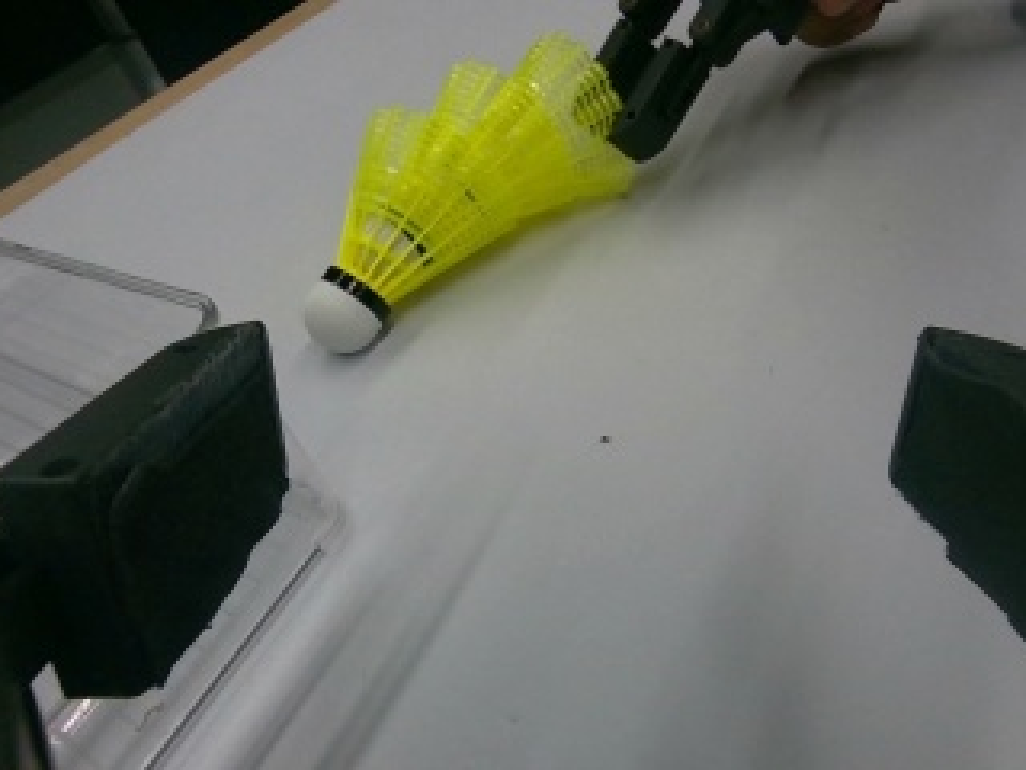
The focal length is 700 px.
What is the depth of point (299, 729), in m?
0.160
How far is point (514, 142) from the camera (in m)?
0.247
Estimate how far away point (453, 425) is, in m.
0.216
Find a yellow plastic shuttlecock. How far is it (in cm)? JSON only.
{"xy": [476, 165], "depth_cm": 24.2}
